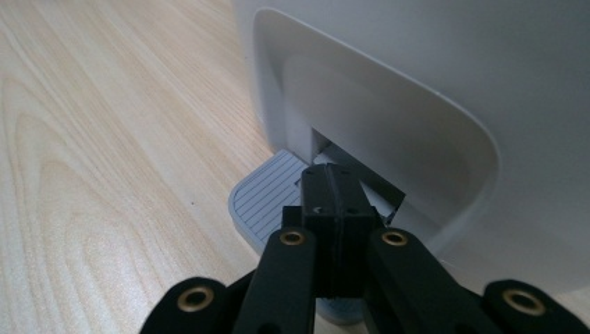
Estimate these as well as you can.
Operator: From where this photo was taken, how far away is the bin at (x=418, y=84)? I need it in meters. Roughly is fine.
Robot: About 0.05 m.
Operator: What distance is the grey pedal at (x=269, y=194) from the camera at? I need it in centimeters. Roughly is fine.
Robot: About 12 cm.
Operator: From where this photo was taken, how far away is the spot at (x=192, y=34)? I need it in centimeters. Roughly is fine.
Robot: About 21 cm.
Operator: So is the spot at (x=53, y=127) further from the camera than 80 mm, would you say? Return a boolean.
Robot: True
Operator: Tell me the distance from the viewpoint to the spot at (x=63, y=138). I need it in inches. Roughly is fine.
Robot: About 6 in.
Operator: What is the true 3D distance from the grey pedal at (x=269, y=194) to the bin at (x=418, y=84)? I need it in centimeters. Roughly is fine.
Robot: About 8 cm.
